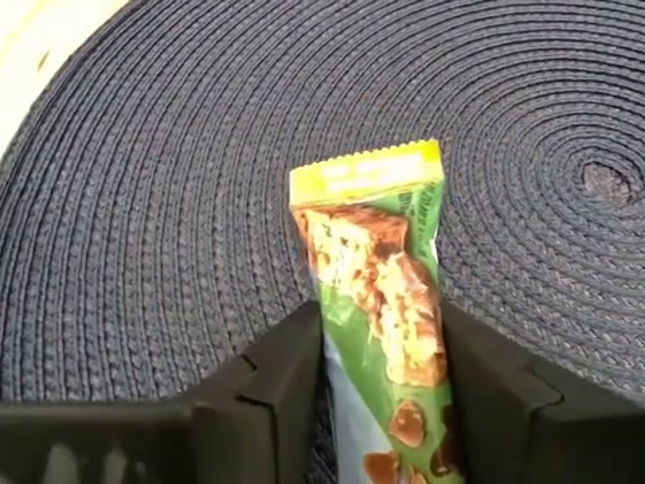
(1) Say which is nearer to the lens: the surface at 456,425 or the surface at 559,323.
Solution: The surface at 456,425.
